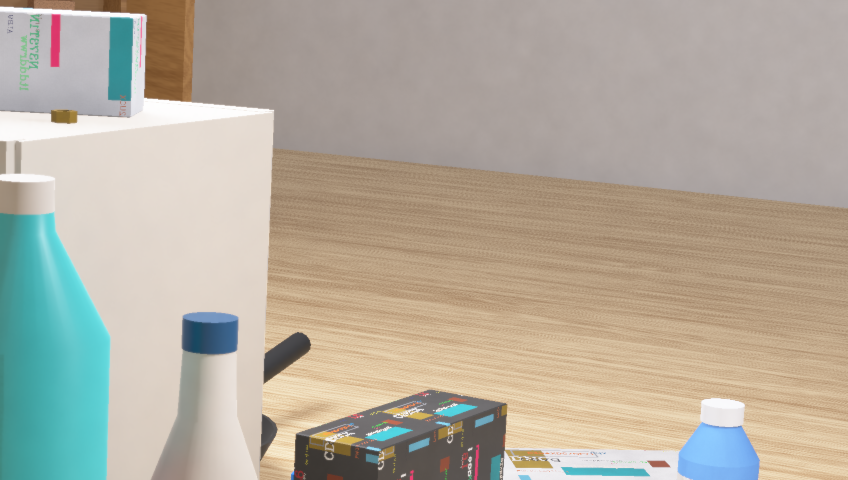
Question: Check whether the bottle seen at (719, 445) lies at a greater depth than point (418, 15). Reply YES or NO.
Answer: NO.

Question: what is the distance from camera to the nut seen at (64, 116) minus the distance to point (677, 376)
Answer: Approximately -0.95 m.

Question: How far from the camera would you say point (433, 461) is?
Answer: Somewhere near 1.35 m.

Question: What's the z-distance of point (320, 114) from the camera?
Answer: I'd say 4.04 m.

